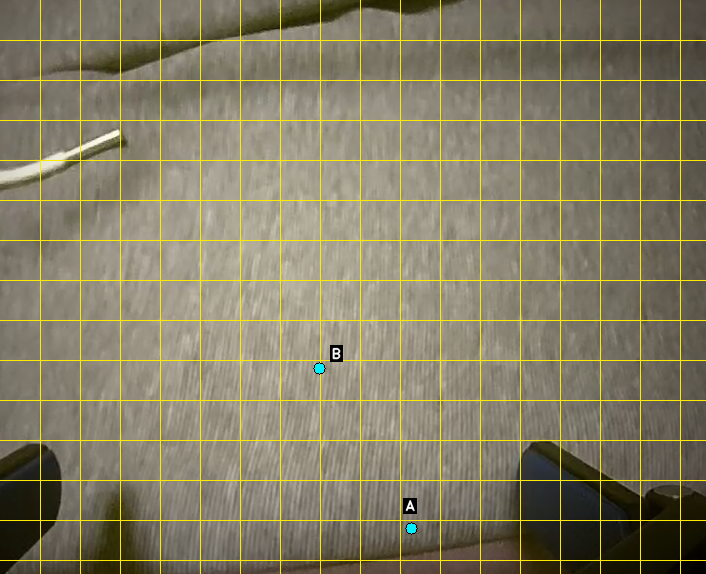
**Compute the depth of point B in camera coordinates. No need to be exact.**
7 in.

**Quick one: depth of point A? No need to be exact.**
6 in.

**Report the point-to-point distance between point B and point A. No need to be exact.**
2 in.

